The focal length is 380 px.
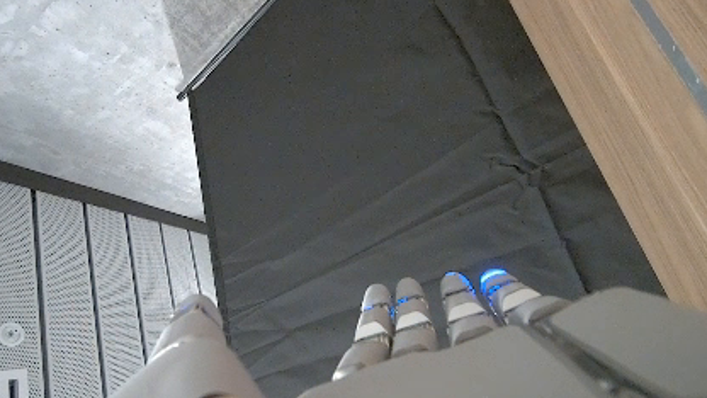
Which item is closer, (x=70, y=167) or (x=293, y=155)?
(x=293, y=155)

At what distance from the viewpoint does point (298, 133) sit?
965mm

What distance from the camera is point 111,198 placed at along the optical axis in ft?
5.172

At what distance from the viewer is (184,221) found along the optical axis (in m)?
1.925

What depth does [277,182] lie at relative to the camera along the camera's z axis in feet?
3.151

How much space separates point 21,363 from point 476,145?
55.32 inches

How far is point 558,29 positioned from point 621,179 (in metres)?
0.189

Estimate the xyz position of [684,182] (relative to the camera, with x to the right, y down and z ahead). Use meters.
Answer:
(0.306, -0.009, 0.401)

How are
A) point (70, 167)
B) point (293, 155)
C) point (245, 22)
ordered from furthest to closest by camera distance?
point (70, 167), point (245, 22), point (293, 155)

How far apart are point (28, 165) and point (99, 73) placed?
0.516 meters

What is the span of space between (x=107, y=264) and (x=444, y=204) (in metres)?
1.388

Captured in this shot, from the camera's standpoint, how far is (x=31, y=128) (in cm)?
116.7

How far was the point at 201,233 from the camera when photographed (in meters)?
1.995

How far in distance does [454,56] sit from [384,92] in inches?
5.83

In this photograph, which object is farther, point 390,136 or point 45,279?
point 45,279

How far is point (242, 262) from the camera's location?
947 millimetres

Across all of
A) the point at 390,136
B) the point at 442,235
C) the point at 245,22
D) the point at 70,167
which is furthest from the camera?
the point at 70,167

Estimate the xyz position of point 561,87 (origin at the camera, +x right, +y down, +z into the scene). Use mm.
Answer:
(288, -138, 600)

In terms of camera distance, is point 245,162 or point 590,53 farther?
point 245,162

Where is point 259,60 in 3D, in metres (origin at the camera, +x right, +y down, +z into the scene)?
(-0.273, -0.352, 1.095)

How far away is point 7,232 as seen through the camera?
1141mm

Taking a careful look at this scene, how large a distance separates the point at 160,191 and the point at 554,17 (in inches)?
64.89

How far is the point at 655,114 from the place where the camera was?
1.318ft
